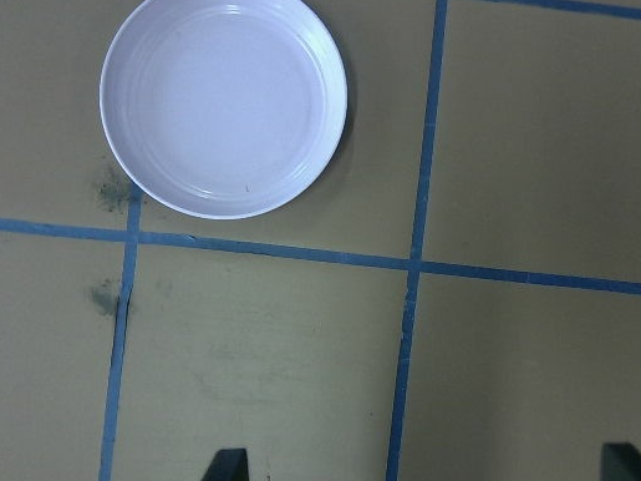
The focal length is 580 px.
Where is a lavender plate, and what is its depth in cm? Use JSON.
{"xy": [223, 96], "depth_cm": 48.3}
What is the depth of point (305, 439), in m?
0.48
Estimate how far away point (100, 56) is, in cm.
48.3
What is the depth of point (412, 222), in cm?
48.9
